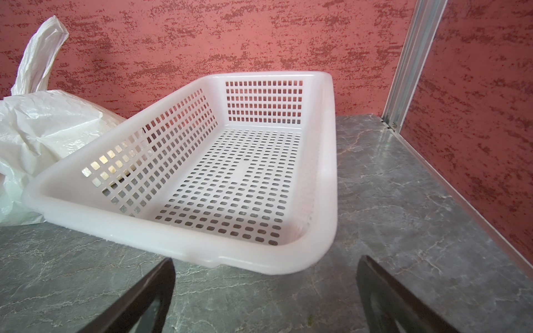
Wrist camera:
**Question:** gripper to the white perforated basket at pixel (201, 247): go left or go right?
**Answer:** left

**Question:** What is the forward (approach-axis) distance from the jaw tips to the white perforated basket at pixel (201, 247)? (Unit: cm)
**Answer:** 1.6

